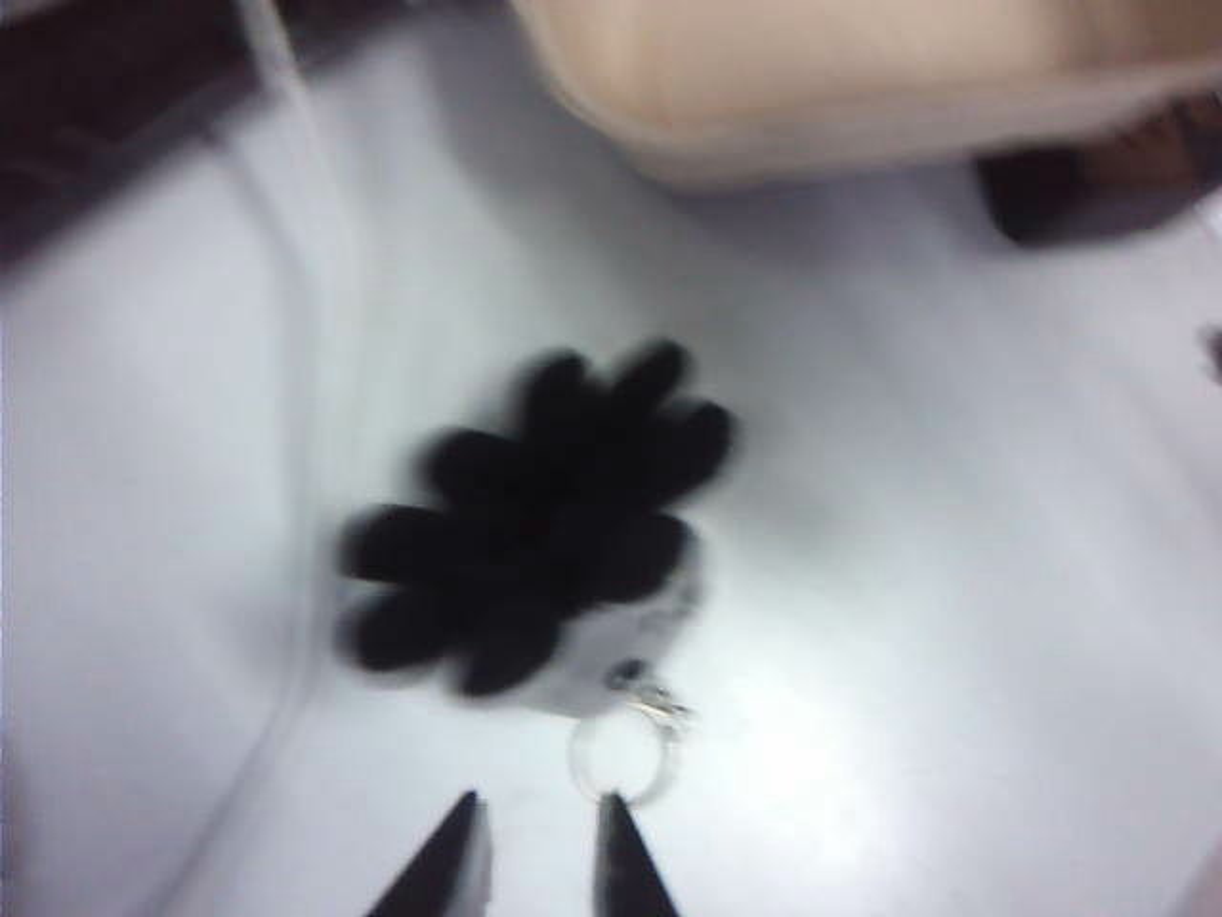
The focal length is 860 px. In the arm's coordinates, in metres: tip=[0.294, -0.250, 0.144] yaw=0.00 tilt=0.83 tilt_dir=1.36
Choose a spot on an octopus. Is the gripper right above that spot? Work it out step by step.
Octopus: pixel (545, 518)
Spot straight below the gripper: (471, 762)
Error right in the picture ≈ 0.008 m
Error up in the picture ≈ 0.048 m
Picture right, in the arm's axes = (cos(yaw), sin(yaw)) = (cos(0.00), sin(0.00)) = (1.000, 0.000)
Picture up, in the arm's axes = (-sin(yaw), cos(yaw)) = (0.000, 1.000)
Move = error right × picture right + error up × picture up = 0.008 × (1.000, 0.000) + 0.048 × (0.000, 1.000) = (0.008, 0.048) m
Goal = tip + move = (0.294, -0.250) + (0.008, 0.048) = (0.302, -0.202) m
Length of the move = √(0.008² + 0.048²) = 0.049 m
Lined up (within 0.02 m)? 0.049 ≥ 0.02, so no
